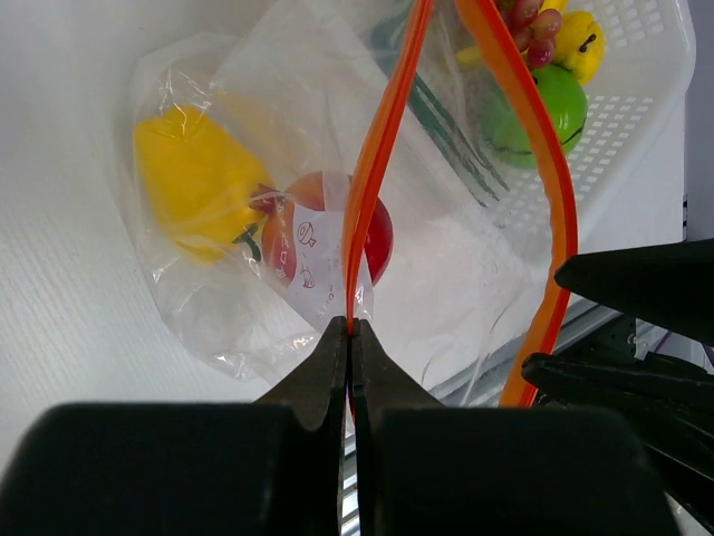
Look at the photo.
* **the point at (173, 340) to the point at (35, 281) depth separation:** 1.8 in
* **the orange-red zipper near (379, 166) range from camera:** 5.0 in
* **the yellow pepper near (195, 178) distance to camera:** 10.9 in
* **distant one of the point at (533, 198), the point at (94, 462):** the point at (533, 198)
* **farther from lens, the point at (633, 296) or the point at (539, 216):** the point at (539, 216)
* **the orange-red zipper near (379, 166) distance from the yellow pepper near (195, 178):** 7.4 in
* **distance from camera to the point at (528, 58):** 12.0 in
